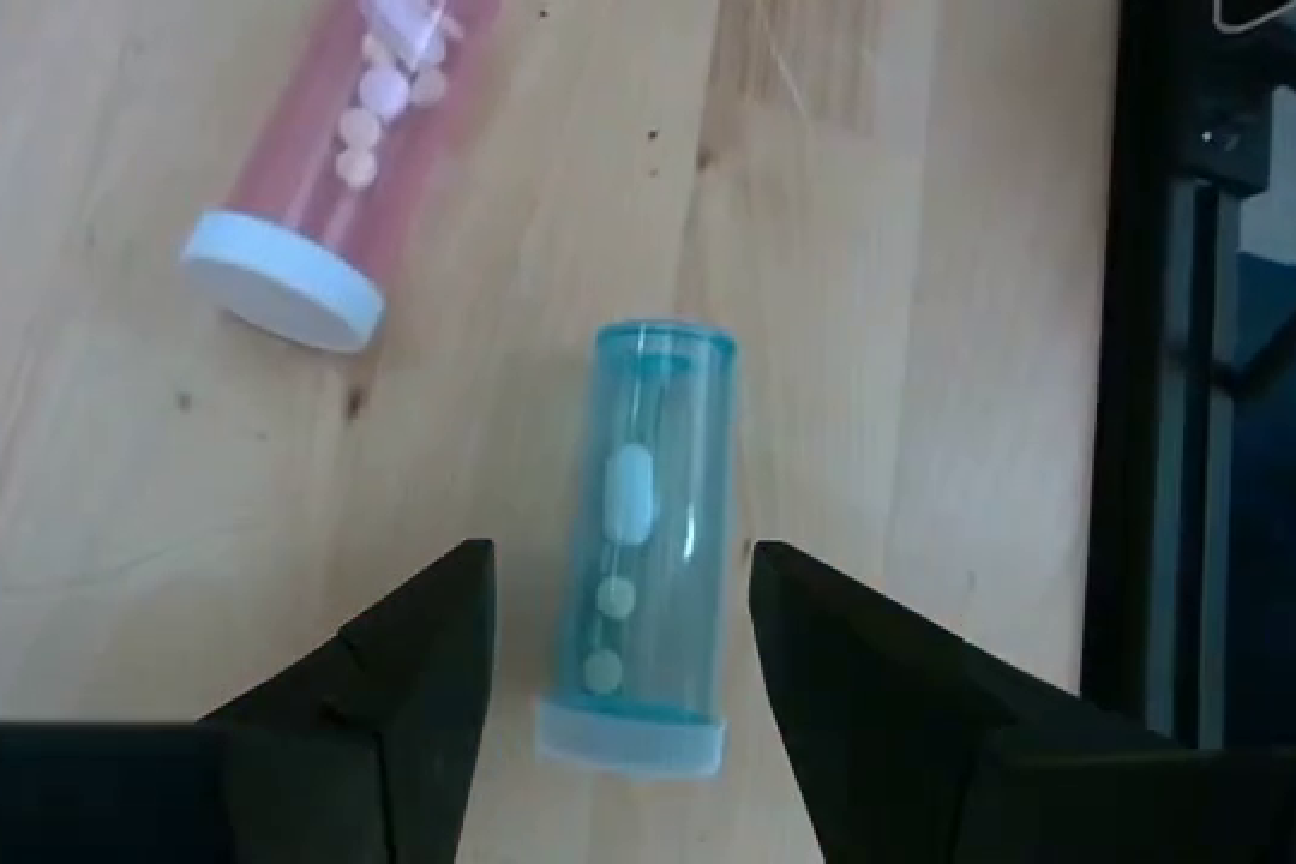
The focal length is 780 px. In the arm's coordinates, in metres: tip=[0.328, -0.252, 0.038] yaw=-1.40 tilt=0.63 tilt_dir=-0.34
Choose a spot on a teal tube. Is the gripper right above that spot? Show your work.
Teal tube: pixel (639, 541)
Where the gripper would land: (578, 576)
Offset right in the picture: about 0.004 m
Offset up in the picture: about 0.004 m
Picture right, in the arm's axes = (cos(yaw), sin(yaw)) = (cos(-1.40), sin(-1.40)) = (0.170, -0.985)
Picture up, in the arm's axes = (-sin(yaw), cos(yaw)) = (0.985, 0.170)
Move = offset right * picture right + offset up * picture up = 0.004 * (0.170, -0.985) + 0.004 * (0.985, 0.170) = (0.005, -0.003) m
New position = tip + move = (0.328, -0.252) + (0.005, -0.003) = (0.333, -0.255) m
Distance to move = sqrt(0.005^2 + (-0.003)^2) = 0.006 m
Lined up (within 0.02 m)? 0.006 < 0.02, so yes
